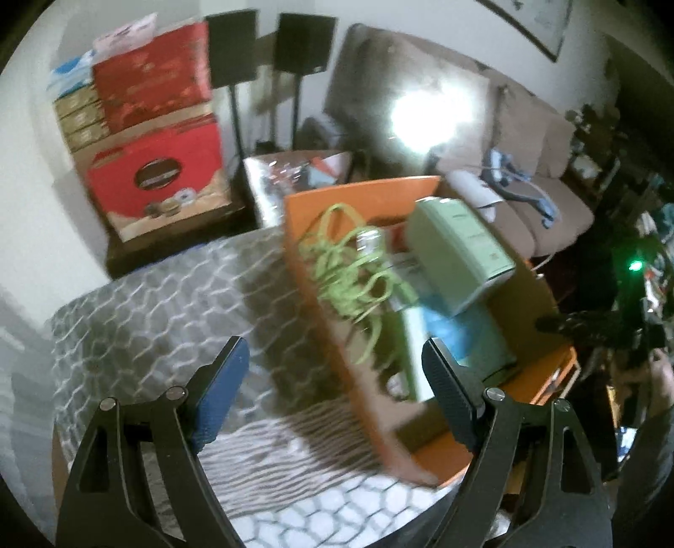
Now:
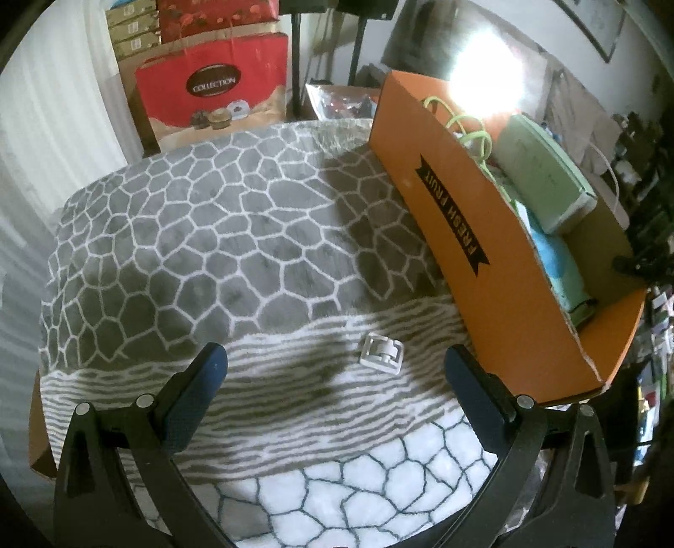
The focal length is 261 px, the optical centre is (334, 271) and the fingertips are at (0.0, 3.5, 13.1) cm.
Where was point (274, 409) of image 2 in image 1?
[228, 480]
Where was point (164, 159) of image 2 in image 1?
[124, 287]
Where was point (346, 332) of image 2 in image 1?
[268, 431]
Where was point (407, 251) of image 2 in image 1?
[312, 363]
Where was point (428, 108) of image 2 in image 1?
[325, 225]
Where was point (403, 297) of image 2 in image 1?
[308, 402]
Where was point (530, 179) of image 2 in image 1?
[438, 265]
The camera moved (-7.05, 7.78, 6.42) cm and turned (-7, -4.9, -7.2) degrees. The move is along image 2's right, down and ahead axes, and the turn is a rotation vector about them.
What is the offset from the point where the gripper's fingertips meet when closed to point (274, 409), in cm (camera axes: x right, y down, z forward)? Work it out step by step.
Same point in image 1: (228, 480)
Lens distortion: too large to triangulate
Estimated depth ≈ 13.9 cm
Right of the camera ≈ -3.7 cm
Down from the camera ≈ 8.3 cm
From the fingertips = (right, down, depth) - fingertips = (-3.7, 8.3, 13.9) - (0.0, 3.5, 13.1) = (-3.7, 4.8, 0.8) cm
Between the fingers? no
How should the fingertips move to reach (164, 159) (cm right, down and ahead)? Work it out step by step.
Same point in image 1: (124, 287)
Lens distortion: too large to triangulate
Estimated depth ≈ 22.7 cm
Right of the camera ≈ -19.1 cm
Down from the camera ≈ -12.6 cm
From the fingertips = (right, down, depth) - fingertips = (-19.1, -12.6, 22.7) - (0.0, 3.5, 13.1) = (-19.1, -16.1, 9.6) cm
Between the fingers? no
